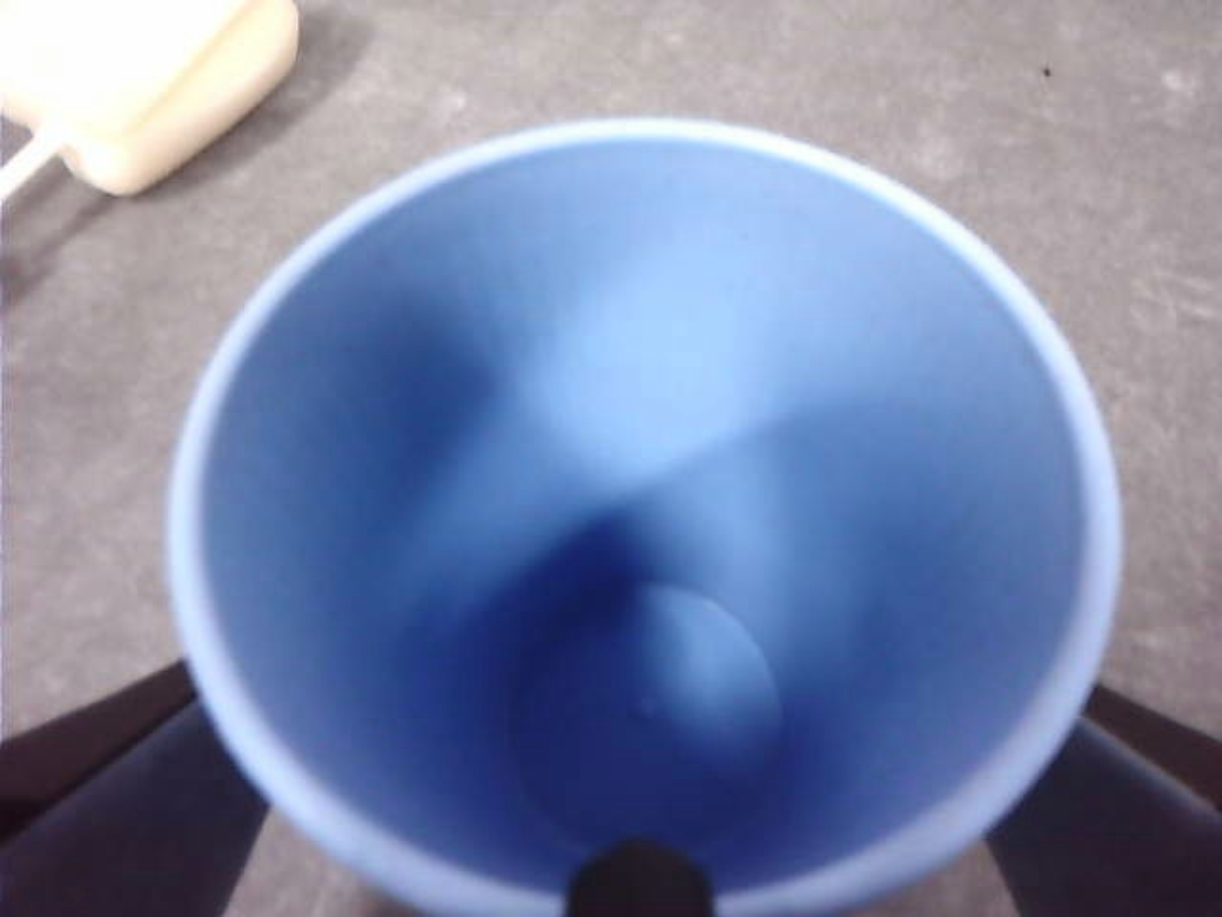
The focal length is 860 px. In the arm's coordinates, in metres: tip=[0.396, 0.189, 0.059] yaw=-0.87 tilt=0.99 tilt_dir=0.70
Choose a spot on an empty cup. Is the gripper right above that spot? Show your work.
Empty cup: pixel (632, 495)
Where the gripper would land: (622, 682)
Error right in the image ≈ 0.001 m
Error up in the image ≈ 0.021 m
Image right, in the arm's axes = (cos(yaw), sin(yaw)) = (cos(-0.87), sin(-0.87)) = (0.645, -0.764)
Image up, in the arm's axes = (-sin(yaw), cos(yaw)) = (0.764, 0.645)
Move = error right × image right + error up × image up = 0.001 × (0.645, -0.764) + 0.021 × (0.764, 0.645) = (0.017, 0.013) m
New position = tip + move = (0.396, 0.189) + (0.017, 0.013) = (0.413, 0.202) m
Length of the move = √(0.017² + 0.013²) = 0.021 m
Lined up (within 0.02 m)? 0.021 ≥ 0.02, so no
